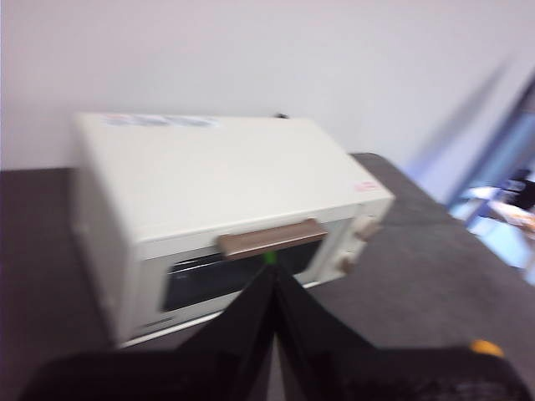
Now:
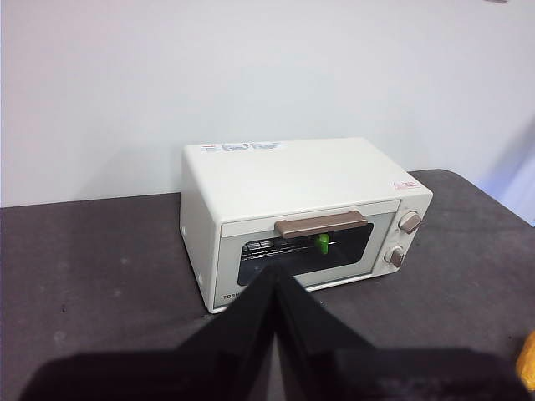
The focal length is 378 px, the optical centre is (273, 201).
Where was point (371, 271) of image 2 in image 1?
[319, 279]
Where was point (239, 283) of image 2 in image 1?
[164, 309]
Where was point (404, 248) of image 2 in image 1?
[355, 254]
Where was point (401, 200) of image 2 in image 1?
[360, 204]
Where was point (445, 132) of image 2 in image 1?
[382, 116]
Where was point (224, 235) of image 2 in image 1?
[146, 256]
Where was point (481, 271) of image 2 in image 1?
[417, 270]
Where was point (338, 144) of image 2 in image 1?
[285, 127]
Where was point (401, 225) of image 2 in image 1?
[357, 231]
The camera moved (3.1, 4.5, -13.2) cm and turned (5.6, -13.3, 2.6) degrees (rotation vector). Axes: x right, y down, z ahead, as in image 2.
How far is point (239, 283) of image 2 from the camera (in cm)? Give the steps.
Same point in image 1: (164, 309)
Lens distortion: small
Without the rotation = (164, 309) rotated by (-5.6, 13.3, -2.6) degrees = (258, 348)
Disparity in y = 348 - 283 = 65 px
Pixels from centre = 348 - 201 = 147 px
Depth = (focal length * move down - pixels from centre * move ahead) / disparity = (378 * 4.5 - 147 * (-13.2)) / 65 = (1701 - (-1940.4)) / 65 = 3641.4 / 65 = 56.0 cm
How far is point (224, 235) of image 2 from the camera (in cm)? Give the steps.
Same point in image 1: (146, 256)
Lens distortion: small
Without the rotation = (146, 256) rotated by (-5.6, 13.3, -2.6) degrees = (240, 295)
Disparity in y = 295 - 235 = 60 px
Pixels from centre = 295 - 201 = 94 px
Depth = (focal length * move down - pixels from centre * move ahead) / disparity = (378 * 4.5 - 94 * (-13.2)) / 60 = (1701 - (-1240.8)) / 60 = 2941.8 / 60 = 49.0 cm
